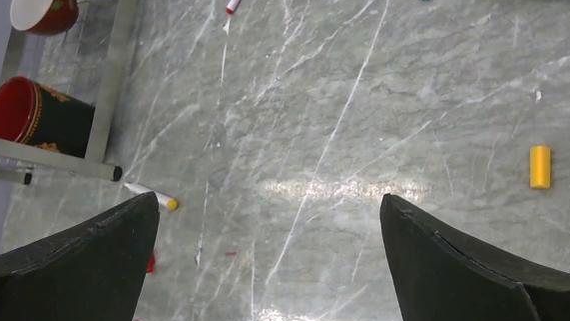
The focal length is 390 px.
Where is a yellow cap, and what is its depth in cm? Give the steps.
Pixel: (540, 152)
Endpoints: (540, 146), (540, 188)
Size in the image = 188 - 146 = 42 px
True size ≈ 3.1 cm
Distance from the camera = focal length · true size / size in the image = 390 · 3.1 / 42 = 28.8 cm
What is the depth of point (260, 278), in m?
0.406
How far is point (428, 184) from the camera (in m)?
0.337
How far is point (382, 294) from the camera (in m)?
0.337
